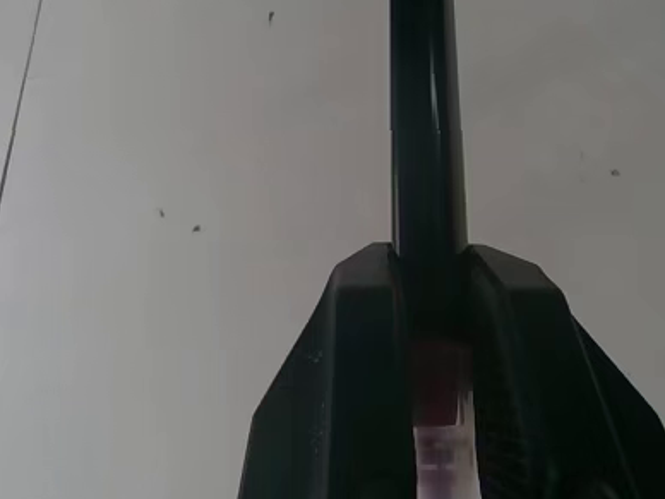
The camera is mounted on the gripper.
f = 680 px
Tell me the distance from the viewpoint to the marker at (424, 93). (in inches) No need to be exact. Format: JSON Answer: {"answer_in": 4}
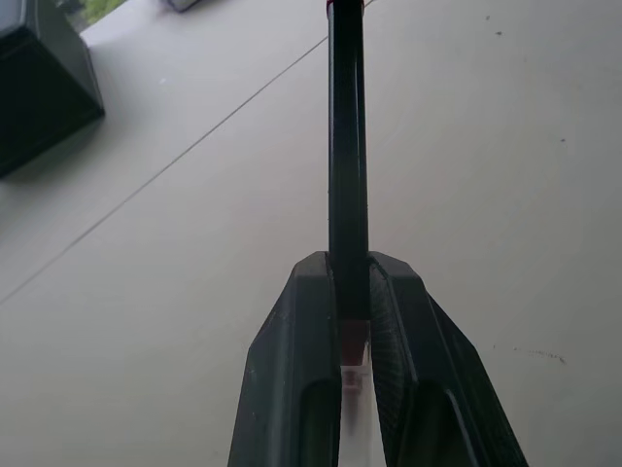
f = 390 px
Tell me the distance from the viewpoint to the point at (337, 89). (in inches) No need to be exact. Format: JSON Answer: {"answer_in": 4}
